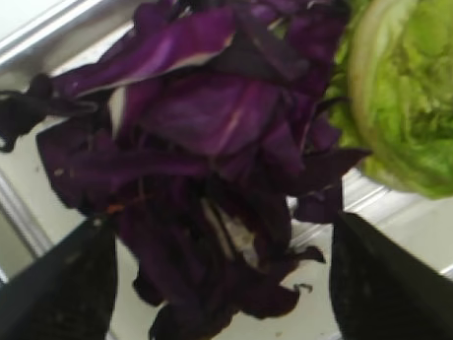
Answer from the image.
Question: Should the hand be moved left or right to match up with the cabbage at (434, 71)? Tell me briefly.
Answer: I'd say right.

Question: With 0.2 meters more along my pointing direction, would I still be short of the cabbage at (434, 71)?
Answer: no

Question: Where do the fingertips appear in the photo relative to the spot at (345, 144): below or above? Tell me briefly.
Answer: The fingertips appear below the spot at (345, 144) in the photo.

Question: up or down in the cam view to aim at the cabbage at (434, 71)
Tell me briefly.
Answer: I'd say up.

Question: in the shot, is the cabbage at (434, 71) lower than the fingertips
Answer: No.

